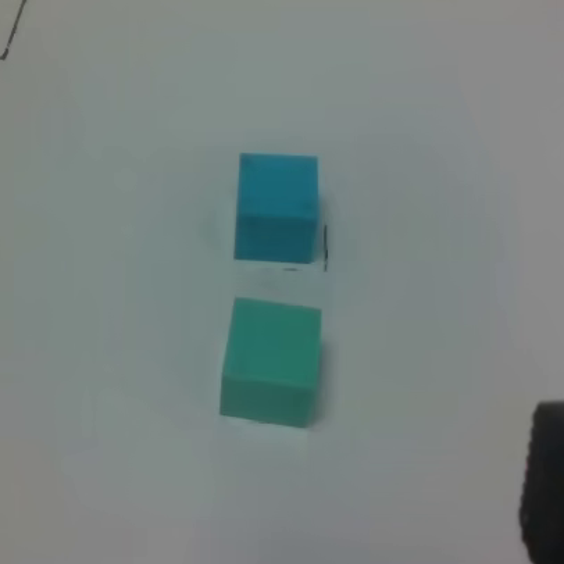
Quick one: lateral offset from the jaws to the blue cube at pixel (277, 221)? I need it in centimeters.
Looks like 5 centimetres right.
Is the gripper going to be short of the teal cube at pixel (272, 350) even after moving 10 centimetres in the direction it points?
yes
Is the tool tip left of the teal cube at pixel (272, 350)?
yes
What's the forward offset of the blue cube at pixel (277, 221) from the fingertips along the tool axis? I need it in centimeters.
Around 29 centimetres to go.
